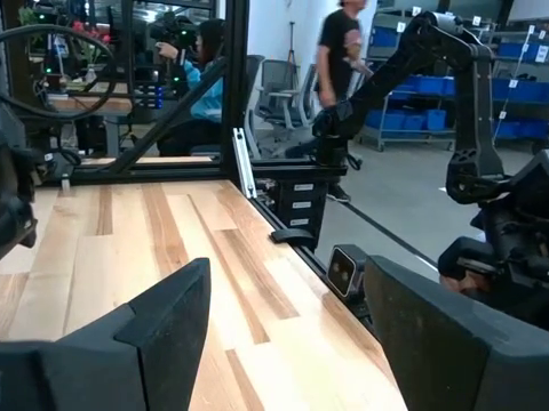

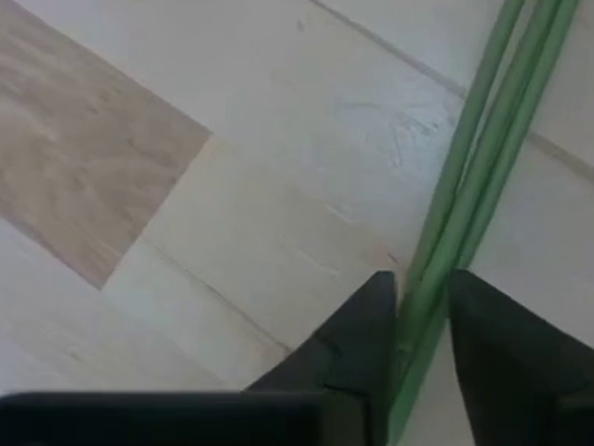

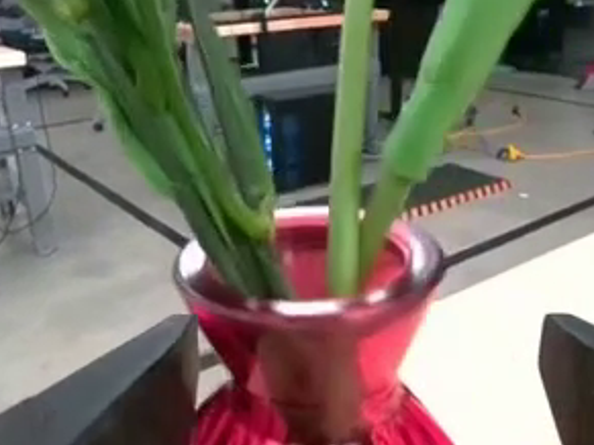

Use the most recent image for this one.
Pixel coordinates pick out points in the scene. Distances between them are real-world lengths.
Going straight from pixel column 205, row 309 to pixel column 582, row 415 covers 5.9 cm.
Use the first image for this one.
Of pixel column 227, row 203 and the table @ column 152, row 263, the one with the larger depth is pixel column 227, row 203.
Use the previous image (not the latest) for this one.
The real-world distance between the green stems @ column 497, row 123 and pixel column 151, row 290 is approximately 9.2 cm.
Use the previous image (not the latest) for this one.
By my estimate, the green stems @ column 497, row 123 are 11.6 cm from the camera.
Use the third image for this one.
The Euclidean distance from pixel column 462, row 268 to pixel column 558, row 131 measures 192.9 cm.
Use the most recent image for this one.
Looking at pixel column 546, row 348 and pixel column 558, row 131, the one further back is pixel column 558, row 131.
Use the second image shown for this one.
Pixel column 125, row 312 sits 12.7 cm from the camera.
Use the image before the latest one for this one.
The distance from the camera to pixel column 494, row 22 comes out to 12.0 cm.
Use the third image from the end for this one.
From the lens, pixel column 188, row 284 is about 8.3 cm away.
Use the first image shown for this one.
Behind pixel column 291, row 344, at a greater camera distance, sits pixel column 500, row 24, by 487.5 cm.
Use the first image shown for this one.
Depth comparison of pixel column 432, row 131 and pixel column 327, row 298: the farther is pixel column 432, row 131.
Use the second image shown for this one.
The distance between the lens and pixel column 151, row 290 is 12.6 cm.
